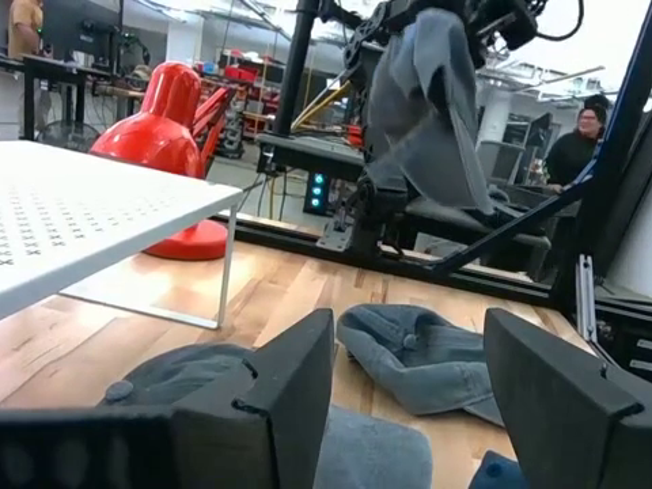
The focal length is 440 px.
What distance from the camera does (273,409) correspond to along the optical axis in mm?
63

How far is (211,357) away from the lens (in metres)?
0.356

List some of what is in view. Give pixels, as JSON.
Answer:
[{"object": "person", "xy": [582, 136]}]

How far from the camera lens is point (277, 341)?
8.6cm

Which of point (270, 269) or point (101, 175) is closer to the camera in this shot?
point (101, 175)

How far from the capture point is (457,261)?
29.37 inches

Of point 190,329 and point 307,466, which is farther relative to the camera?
point 190,329

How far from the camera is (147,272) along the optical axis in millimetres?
625

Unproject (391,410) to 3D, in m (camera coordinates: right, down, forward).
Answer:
(0.062, 0.157, 0.408)

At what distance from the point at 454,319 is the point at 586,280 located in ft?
0.735

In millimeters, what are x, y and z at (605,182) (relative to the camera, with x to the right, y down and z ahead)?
(457, -102, 675)

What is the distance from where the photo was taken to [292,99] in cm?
112.7

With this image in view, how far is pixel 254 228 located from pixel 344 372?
1.509 ft

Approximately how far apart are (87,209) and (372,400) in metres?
0.288

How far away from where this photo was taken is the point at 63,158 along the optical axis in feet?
1.479

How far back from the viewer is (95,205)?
319mm

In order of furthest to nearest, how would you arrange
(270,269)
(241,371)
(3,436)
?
(270,269) → (241,371) → (3,436)
